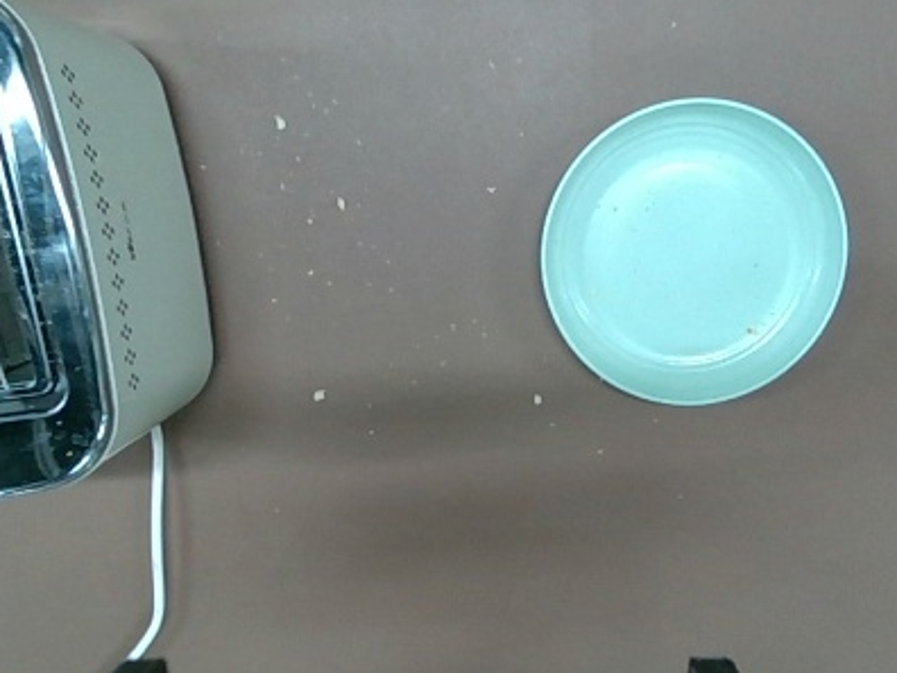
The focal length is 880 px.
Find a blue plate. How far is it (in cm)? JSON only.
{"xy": [694, 243], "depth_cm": 57.9}
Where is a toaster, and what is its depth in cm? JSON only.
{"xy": [14, 130], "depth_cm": 40.1}
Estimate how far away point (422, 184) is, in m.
0.580
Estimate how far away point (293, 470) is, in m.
0.618
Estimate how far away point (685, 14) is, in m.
0.558
